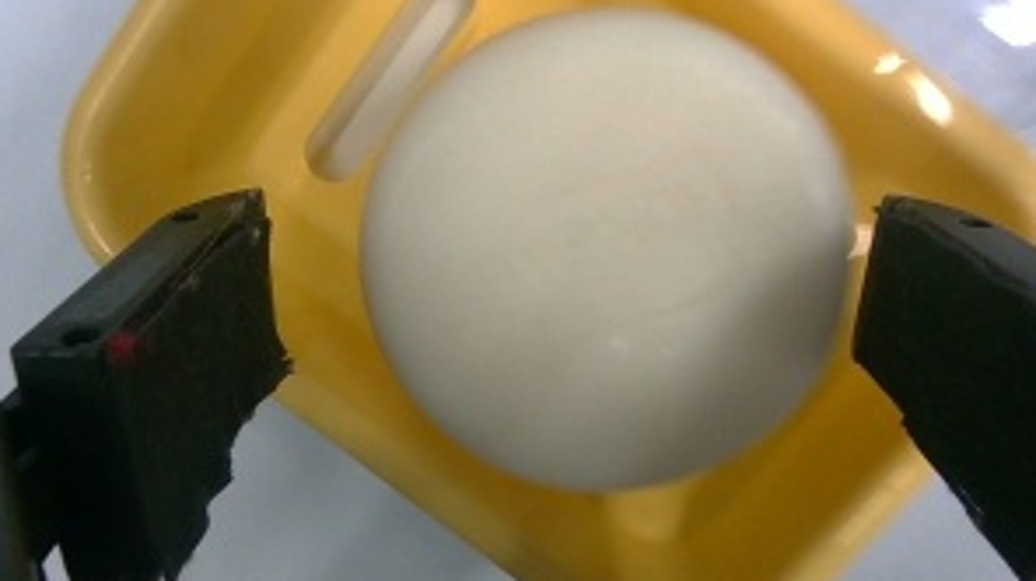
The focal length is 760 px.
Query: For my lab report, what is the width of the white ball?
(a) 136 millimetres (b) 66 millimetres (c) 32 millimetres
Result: b
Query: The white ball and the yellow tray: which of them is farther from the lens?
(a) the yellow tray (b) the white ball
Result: a
